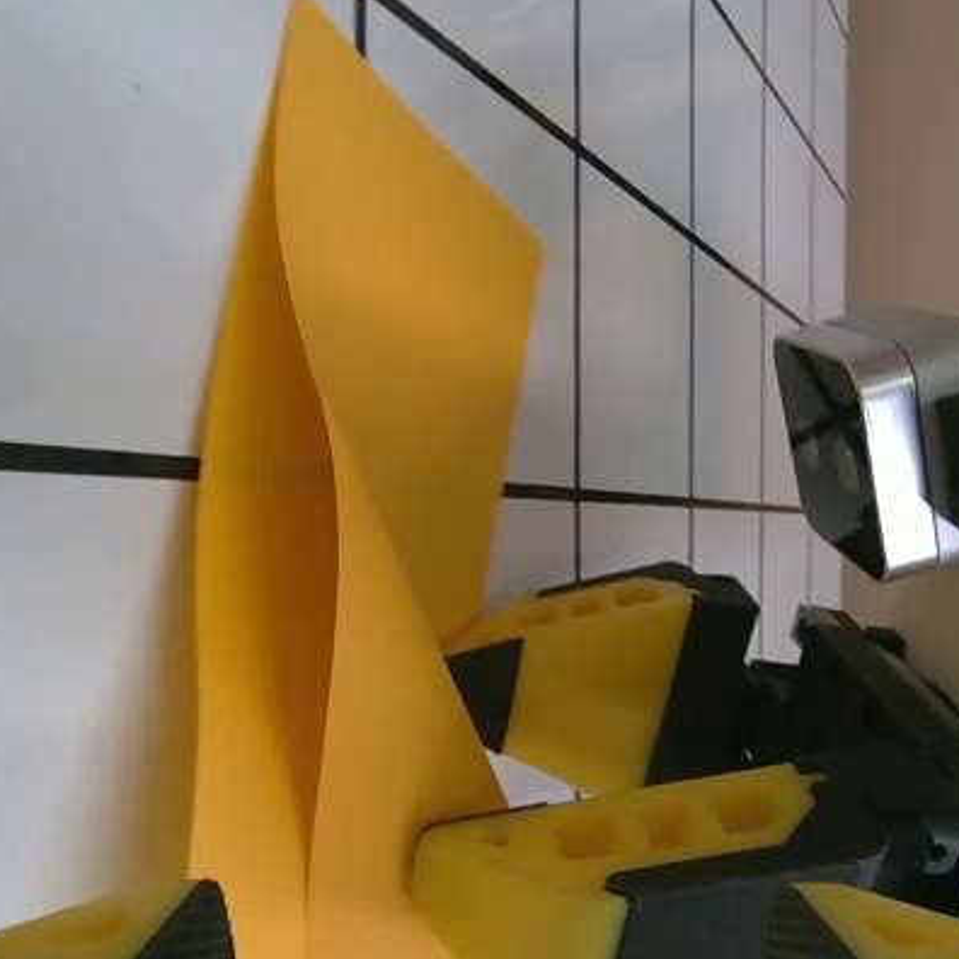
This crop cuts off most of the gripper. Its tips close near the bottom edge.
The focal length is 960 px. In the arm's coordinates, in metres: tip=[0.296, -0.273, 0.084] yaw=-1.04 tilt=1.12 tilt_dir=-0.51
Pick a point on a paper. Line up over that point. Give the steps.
Paper: at (383, 282)
Spot straight below the gripper: (18, 826)
Offset right in the picture ~ 0.080 m
Offset up in the picture ~ 0.096 m
Picture right, in the arm's axes = (cos(yaw), sin(yaw)) = (cos(-1.04), sin(-1.04)) = (0.506, -0.862)
Picture up, in the arm's axes = (-sin(yaw), cos(yaw)) = (0.862, 0.506)
Move = offset right * picture right + offset up * picture up = 0.080 * (0.506, -0.862) + 0.096 * (0.862, 0.506) = (0.123, -0.020) m
New position = tip + move = (0.296, -0.273) + (0.123, -0.020) = (0.419, -0.293) m
Distance to move = sqrt(0.123**2 + (-0.020)**2) = 0.125 m
Lined up before the move (within 0.02 m)? 0.125 >= 0.02, so no
